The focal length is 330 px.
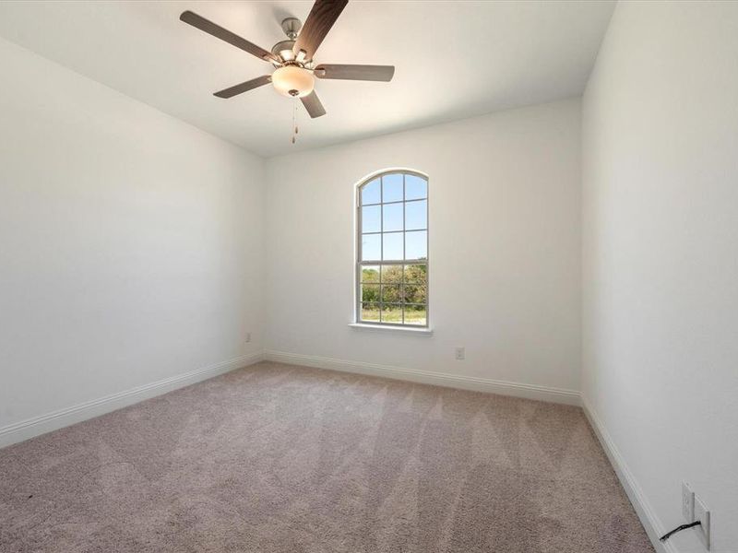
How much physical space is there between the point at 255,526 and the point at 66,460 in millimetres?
1480

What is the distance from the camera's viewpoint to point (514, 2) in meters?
2.01

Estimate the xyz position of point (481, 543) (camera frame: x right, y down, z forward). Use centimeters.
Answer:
(49, 118, 149)

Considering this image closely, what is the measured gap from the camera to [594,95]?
2.63 meters

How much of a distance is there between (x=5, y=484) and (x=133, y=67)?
292cm

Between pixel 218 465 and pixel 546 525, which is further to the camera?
pixel 218 465

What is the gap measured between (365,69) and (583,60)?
174cm

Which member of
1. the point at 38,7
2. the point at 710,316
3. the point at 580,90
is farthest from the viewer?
the point at 580,90

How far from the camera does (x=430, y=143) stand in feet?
12.1

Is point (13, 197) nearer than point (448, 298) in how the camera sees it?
Yes

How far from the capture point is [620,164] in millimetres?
2001

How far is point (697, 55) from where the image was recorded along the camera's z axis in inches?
47.1

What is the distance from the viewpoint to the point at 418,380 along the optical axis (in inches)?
146

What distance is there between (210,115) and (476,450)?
3.82 meters

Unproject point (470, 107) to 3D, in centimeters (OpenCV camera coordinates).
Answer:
(96, -164, 327)

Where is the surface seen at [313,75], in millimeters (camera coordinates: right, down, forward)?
(-374, -1327, 2165)

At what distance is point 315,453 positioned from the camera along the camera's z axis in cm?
220

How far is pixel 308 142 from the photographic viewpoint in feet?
13.2

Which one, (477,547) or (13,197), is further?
(13,197)

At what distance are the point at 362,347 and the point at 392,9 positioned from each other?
125 inches

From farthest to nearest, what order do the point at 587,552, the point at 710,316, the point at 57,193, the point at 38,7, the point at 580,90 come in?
the point at 580,90
the point at 57,193
the point at 38,7
the point at 587,552
the point at 710,316

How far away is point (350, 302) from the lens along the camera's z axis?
13.4ft

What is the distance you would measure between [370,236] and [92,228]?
2.75 m
